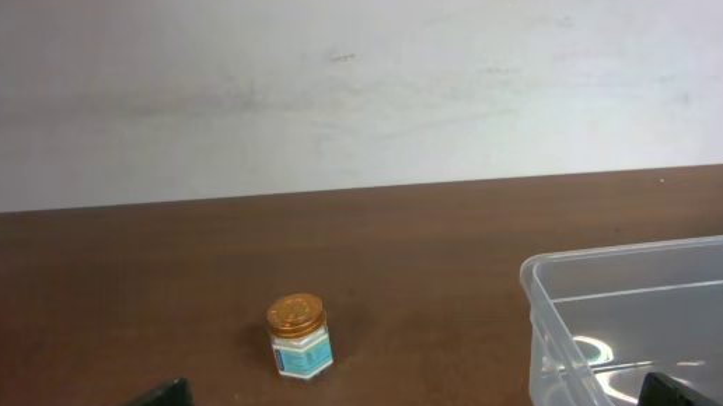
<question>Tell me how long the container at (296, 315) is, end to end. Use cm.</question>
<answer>6.0 cm</answer>
